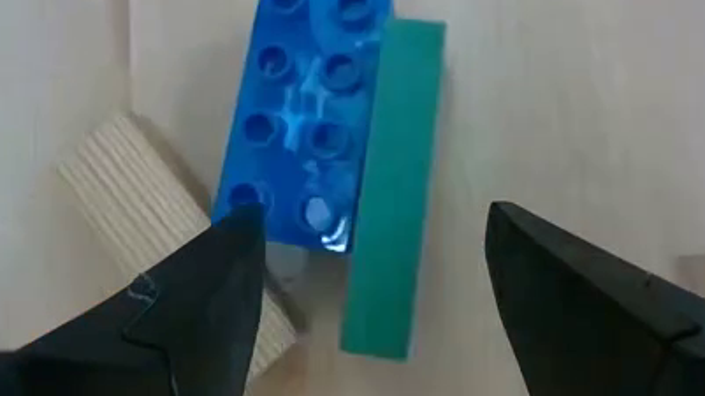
Would shifting the blue block near (x=308, y=85) a little to the left in the picture bring it closer to the wooden block near (x=139, y=208) there? yes
With pixel x growing to the right, is the x of the wooden block near (x=139, y=208) minus the x of the blue block near (x=308, y=85) positive or negative? negative
